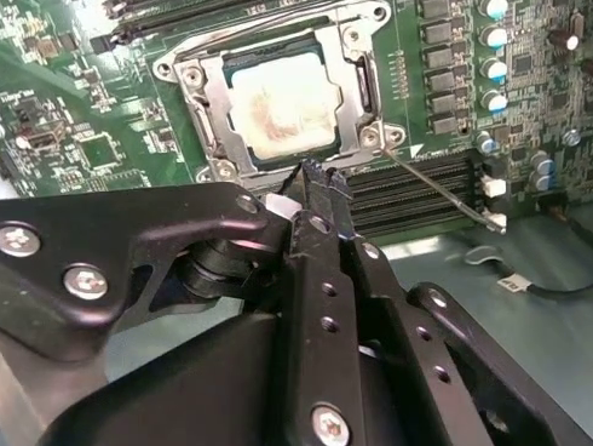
With pixel (422, 322) set to zero depth, pixel (180, 149) sits at 129 mm.
Weighing pixel (65, 217) against pixel (478, 238) for camera distance, the nearer is pixel (65, 217).
In the depth comparison of pixel (277, 308) and pixel (340, 115), the closer one is pixel (277, 308).
The actual distance between pixel (478, 238) and pixel (277, 308) is close to 188 mm.
In this image, the depth of pixel (58, 210) is roughly 78 mm.
